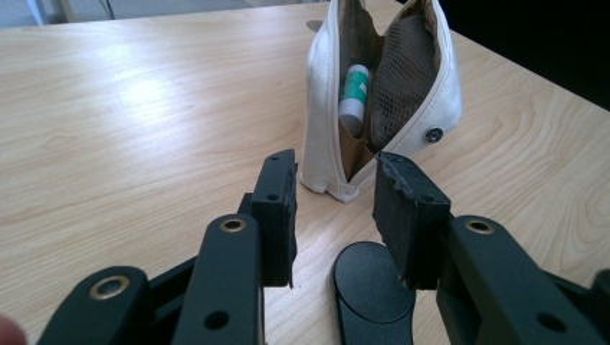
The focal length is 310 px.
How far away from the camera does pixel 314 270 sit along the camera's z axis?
0.19 m

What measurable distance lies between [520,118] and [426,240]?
38.2 centimetres

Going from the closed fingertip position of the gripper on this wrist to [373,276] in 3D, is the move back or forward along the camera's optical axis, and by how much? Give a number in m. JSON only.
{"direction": "forward", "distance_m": 0.061}

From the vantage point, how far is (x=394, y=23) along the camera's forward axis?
30.1 centimetres

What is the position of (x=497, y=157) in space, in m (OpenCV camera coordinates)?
(0.191, -0.015, 0.310)

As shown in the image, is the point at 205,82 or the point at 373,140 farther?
the point at 205,82

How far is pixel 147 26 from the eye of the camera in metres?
0.36

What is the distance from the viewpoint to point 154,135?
0.24 metres

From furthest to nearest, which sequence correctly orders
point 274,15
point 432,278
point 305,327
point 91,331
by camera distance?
point 274,15
point 305,327
point 432,278
point 91,331

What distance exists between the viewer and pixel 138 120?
0.828 feet

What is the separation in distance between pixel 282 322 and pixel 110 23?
0.38m

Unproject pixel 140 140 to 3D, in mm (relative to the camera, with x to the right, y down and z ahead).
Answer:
(-126, -25, 237)

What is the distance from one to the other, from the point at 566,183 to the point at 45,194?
0.43m

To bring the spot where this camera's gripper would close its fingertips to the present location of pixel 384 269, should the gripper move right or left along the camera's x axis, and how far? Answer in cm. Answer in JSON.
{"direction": "right", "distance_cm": 3.6}

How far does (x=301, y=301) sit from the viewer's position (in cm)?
17.5

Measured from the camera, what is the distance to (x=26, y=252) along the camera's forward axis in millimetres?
165

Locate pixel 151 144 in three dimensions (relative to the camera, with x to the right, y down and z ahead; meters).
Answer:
(-0.116, -0.021, 0.236)

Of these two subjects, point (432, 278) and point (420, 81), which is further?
point (420, 81)

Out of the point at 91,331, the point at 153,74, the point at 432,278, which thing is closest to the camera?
the point at 91,331

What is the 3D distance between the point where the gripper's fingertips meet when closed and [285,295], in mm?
90

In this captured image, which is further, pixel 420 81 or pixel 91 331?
pixel 420 81

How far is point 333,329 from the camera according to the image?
0.548 feet

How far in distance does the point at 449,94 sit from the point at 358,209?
0.10 meters

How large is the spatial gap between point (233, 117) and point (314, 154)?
10.7 cm

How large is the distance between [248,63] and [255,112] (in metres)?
0.09

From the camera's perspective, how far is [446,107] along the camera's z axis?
0.17 m

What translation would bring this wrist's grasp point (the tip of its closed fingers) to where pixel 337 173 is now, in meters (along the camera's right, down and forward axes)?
(0.012, -0.007, 0.095)
